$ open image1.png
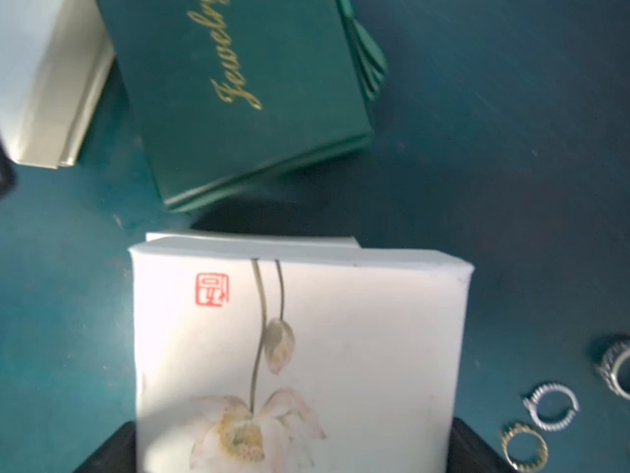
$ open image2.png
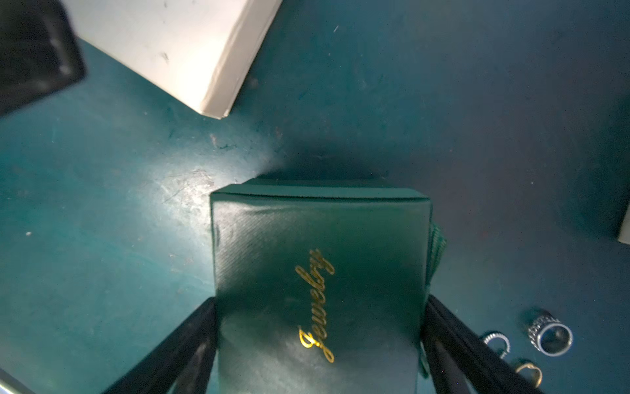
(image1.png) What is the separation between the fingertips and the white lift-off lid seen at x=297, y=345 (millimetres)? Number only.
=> 36
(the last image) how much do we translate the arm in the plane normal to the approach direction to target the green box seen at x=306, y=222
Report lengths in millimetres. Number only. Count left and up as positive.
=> (8, 40)
